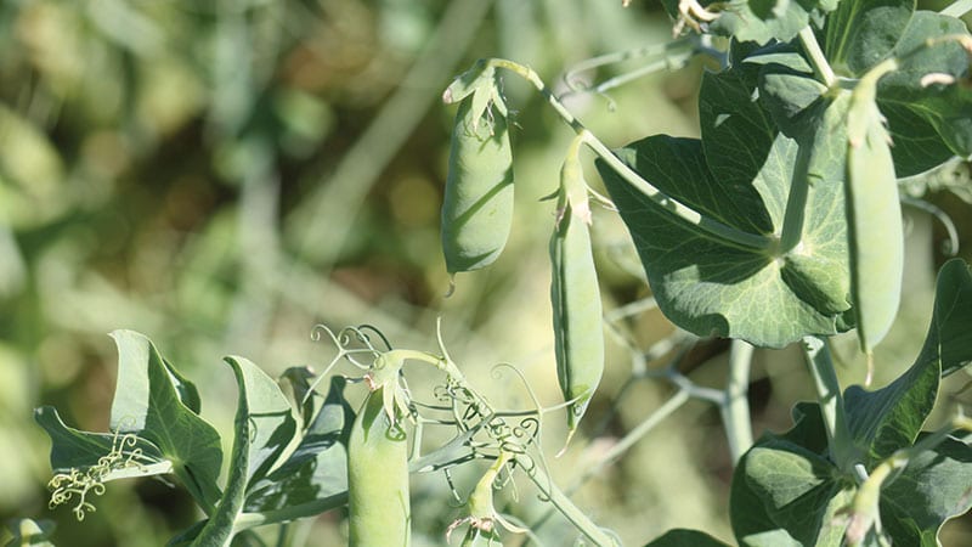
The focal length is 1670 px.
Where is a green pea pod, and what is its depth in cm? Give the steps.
Pixel: (575, 294)
Endpoints: (568, 440), (575, 141)
Span in pixels = √((575 - 568)² + (440 - 141)²) = 299 px
Physical span ≈ 7.4 cm
Distance = focal length · physical span / span in pixels = 1670 · 7.4 / 299 = 41.3 cm
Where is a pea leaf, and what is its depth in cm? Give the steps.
Pixel: (741, 204)
Endpoints: (705, 80), (792, 340)
Span in pixels = √((792 - 705)² + (340 - 80)²) = 274 px
Physical span ≈ 7.5 cm
Distance = focal length · physical span / span in pixels = 1670 · 7.5 / 274 = 45.7 cm
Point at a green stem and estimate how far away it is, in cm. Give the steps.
Pixel: (637, 178)
Endpoints: (486, 61), (766, 248)
Span in pixels = √((766 - 486)² + (248 - 61)²) = 337 px
Physical span ≈ 8.6 cm
Distance = focal length · physical span / span in pixels = 1670 · 8.6 / 337 = 42.6 cm
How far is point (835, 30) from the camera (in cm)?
43.4
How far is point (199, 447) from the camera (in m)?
0.454
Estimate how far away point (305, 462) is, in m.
0.459
